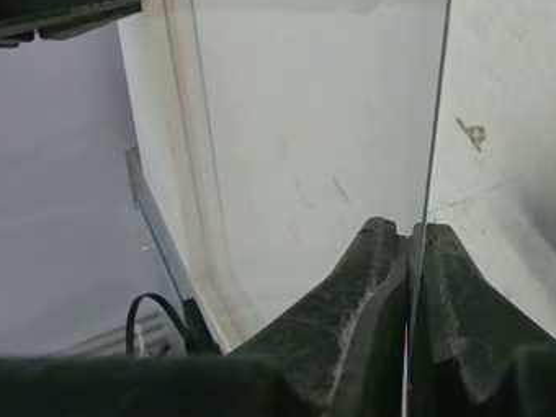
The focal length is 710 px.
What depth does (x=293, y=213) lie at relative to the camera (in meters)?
0.309

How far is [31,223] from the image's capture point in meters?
0.787

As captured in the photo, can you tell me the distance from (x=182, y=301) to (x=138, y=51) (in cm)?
25.9

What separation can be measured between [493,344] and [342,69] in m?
0.149

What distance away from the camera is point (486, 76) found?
14.5 centimetres

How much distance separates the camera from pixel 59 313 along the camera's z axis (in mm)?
891

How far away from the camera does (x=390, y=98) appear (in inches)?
7.58

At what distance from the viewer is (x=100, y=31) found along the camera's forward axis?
660mm

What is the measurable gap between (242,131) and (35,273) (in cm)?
55.5

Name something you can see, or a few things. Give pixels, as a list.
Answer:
- clear sheet (306, 0)

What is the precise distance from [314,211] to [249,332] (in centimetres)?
17.7

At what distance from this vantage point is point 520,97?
5.33 inches

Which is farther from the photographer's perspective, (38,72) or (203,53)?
(38,72)

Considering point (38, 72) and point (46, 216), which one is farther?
point (46, 216)

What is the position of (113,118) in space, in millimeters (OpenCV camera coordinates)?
(-156, -90, 733)

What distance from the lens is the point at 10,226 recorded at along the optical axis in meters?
0.781

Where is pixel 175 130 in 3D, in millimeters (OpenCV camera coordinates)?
(-55, -45, 416)

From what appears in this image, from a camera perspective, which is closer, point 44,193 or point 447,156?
point 447,156
